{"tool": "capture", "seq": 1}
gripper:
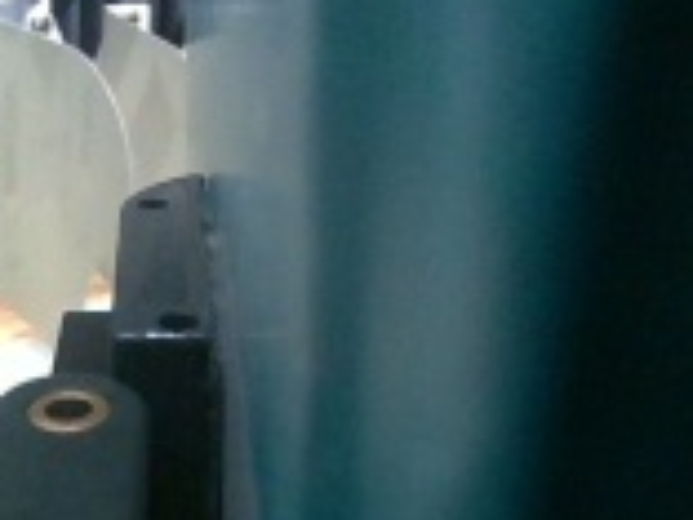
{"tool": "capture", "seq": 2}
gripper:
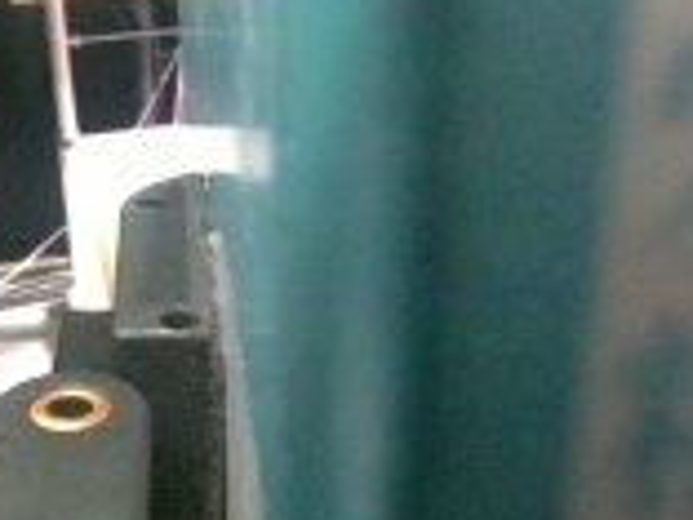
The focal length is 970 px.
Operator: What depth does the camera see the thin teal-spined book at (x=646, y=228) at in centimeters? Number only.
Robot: 4.8
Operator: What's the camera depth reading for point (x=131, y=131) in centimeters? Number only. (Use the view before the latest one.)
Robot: 42.3
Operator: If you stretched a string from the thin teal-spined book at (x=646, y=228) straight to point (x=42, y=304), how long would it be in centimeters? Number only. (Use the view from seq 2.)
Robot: 211.2
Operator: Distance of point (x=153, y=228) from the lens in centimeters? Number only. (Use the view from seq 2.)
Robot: 11.3
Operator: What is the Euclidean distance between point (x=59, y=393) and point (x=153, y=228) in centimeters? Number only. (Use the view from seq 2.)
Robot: 3.6
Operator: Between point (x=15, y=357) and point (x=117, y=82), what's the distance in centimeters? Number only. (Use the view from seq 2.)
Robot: 60.6
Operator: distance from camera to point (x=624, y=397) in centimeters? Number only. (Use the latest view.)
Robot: 5.0
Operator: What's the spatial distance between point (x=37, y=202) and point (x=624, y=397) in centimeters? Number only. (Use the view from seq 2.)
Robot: 201.1
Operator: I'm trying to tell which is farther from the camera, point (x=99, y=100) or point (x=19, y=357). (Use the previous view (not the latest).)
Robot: point (x=19, y=357)
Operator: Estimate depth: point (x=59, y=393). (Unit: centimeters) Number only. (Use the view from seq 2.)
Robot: 8.0
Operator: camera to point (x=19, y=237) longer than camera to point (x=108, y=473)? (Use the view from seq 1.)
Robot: Yep
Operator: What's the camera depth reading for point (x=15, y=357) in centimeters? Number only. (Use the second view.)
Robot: 183.3
